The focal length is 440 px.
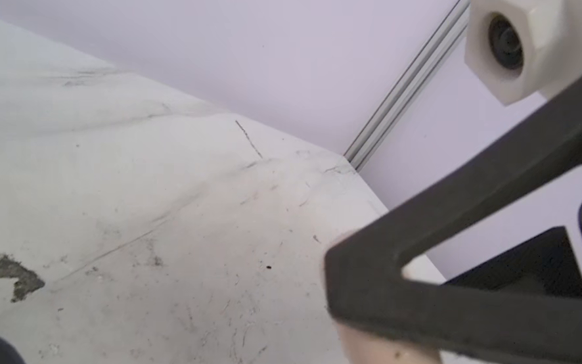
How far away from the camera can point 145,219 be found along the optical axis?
1.030 feet

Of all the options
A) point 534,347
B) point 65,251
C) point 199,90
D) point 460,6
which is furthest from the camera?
point 460,6

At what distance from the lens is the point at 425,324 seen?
0.259 feet

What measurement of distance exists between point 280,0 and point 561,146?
1.757 feet

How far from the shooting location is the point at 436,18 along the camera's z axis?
0.76 metres

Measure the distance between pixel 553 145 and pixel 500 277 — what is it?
67 mm

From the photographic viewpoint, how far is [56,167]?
30.0 centimetres

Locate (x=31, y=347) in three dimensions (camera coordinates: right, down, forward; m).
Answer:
(-0.116, 0.070, 0.192)

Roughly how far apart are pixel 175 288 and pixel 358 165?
0.62 m

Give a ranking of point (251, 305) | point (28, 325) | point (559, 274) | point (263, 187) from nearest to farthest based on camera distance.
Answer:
1. point (559, 274)
2. point (28, 325)
3. point (251, 305)
4. point (263, 187)

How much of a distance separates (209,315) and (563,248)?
0.20 meters

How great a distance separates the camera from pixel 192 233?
1.101ft

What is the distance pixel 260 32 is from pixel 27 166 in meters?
0.37

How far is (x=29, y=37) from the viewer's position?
16.41 inches

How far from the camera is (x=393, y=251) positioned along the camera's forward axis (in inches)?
3.51

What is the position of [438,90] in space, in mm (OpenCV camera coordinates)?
(254, -141, 788)

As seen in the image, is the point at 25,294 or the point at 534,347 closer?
the point at 534,347

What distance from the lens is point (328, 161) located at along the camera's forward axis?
71.4 centimetres

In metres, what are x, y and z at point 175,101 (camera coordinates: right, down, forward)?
(-0.127, -0.078, 0.512)

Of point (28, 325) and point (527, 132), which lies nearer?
point (527, 132)

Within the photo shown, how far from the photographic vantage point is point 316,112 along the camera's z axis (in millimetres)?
745

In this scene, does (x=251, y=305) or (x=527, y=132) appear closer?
(x=527, y=132)

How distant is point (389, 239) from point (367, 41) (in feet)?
2.14
